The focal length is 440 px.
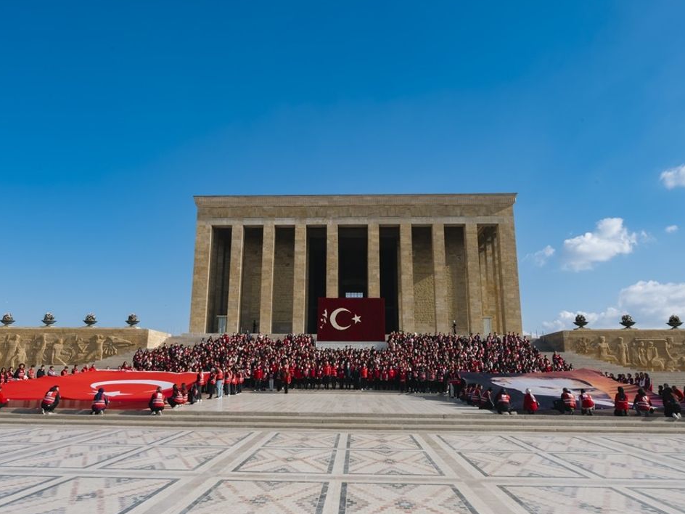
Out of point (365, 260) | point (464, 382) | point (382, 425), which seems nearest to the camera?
point (382, 425)

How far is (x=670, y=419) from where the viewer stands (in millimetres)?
11275

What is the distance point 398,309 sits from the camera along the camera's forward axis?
34.9 metres

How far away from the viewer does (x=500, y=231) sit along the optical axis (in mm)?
32508

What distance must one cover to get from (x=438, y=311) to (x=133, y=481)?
89.6ft

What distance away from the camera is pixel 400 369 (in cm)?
1789

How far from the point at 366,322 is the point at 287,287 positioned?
43.2 feet

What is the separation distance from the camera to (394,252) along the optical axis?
39892mm

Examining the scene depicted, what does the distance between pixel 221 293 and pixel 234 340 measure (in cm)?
1270

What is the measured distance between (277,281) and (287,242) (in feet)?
10.9

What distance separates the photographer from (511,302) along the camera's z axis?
102 feet

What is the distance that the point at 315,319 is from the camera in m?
38.3

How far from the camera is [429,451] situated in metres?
7.89

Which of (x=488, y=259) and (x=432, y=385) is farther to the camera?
(x=488, y=259)

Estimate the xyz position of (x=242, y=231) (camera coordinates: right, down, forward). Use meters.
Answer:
(-7.59, -1.95, 33.18)

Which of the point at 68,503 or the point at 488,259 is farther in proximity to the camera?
the point at 488,259

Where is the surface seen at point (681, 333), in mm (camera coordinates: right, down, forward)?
(18055, 4082, 23797)

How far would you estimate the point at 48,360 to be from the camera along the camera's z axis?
2376cm

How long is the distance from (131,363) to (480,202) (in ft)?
83.2

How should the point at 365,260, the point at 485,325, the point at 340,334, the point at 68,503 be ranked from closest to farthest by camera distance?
1. the point at 68,503
2. the point at 340,334
3. the point at 485,325
4. the point at 365,260

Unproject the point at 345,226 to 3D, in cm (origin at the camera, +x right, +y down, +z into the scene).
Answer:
(24, -231, 3376)

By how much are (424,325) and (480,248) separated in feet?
31.7

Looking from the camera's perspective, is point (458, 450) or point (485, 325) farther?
point (485, 325)
